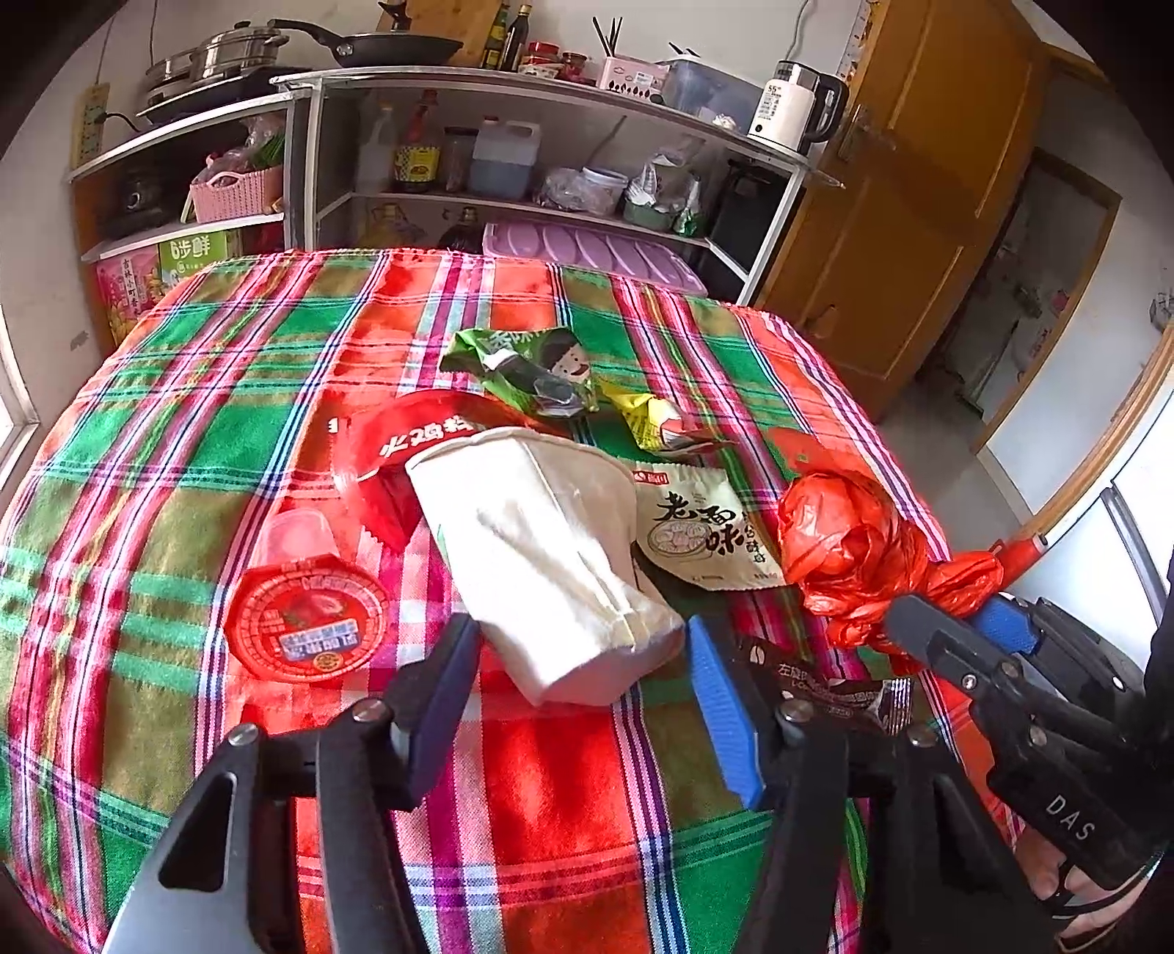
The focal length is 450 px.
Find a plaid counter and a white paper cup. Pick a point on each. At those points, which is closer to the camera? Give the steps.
Plaid counter: at (221, 382), depth ≈ 17.6 cm
White paper cup: at (544, 558), depth ≈ 11.6 cm
Comparison: 11.6 < 17.6
Closer to the camera: white paper cup
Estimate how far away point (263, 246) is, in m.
0.729
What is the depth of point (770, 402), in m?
0.279
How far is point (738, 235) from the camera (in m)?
0.989
